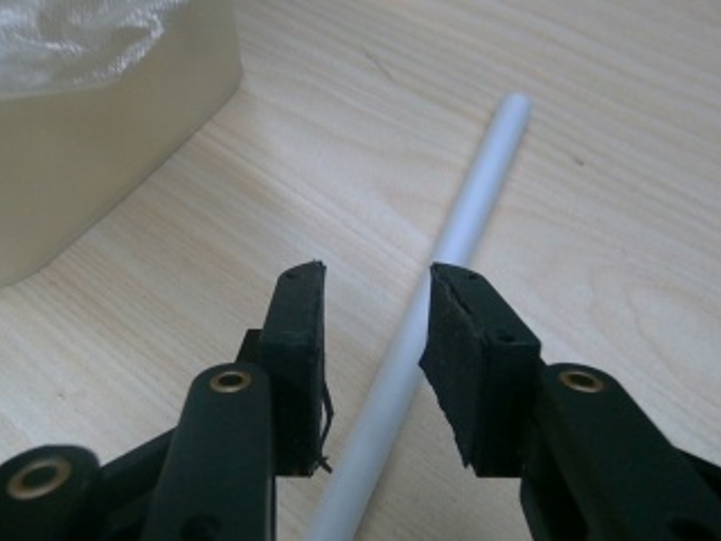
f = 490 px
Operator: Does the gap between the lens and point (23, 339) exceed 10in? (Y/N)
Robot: N
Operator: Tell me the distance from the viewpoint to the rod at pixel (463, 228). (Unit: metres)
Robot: 0.170m
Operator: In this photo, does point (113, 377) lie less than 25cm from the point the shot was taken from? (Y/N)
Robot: Y
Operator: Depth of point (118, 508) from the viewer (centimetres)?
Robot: 5.9cm
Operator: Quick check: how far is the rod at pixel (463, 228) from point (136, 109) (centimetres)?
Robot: 11.5cm
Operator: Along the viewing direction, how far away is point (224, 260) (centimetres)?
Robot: 16.6cm
